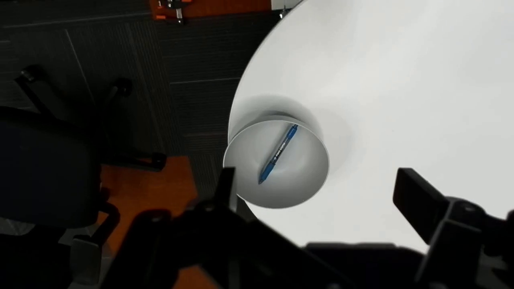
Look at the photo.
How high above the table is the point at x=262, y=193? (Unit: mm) 46
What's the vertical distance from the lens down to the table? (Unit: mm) 460
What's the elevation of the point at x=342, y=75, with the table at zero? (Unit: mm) 0
